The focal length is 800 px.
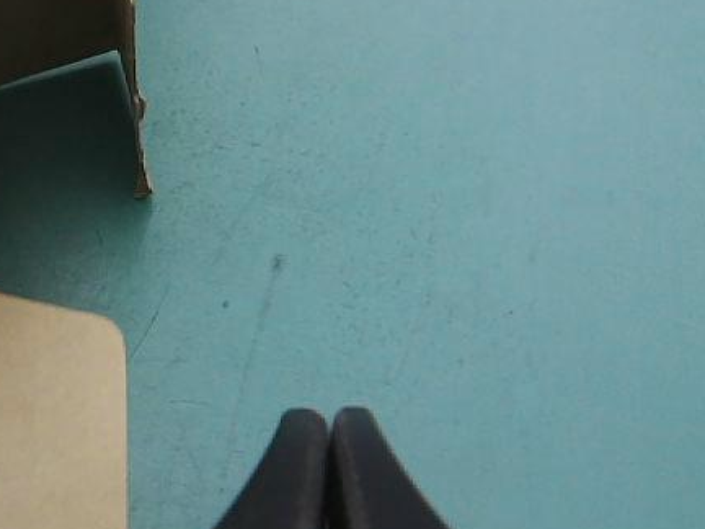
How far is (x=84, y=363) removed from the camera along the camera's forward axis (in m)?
0.392

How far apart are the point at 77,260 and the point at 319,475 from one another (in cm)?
34.7

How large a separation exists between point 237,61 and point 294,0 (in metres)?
0.064

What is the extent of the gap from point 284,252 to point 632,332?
0.204 m

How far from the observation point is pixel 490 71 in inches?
20.95

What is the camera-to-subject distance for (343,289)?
1.447 ft

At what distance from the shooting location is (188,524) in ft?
1.221

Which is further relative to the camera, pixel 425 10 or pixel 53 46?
pixel 425 10

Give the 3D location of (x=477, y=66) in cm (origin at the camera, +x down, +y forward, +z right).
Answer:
(-13.0, 53.2, 8.1)

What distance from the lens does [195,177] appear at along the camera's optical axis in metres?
0.451

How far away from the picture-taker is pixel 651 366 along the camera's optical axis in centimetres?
46.4

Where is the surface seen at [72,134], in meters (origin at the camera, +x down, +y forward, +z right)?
(-0.073, 0.445, -0.157)

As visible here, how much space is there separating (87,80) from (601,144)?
0.321 meters

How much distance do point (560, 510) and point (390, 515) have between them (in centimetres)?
35.6

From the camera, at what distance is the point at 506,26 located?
1.812 feet

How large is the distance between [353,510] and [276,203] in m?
0.372

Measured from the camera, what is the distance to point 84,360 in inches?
15.46

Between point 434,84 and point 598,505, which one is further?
point 434,84

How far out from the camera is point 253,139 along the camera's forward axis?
1.543 ft

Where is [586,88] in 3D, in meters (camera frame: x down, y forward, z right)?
(-0.117, 0.544, 0.155)
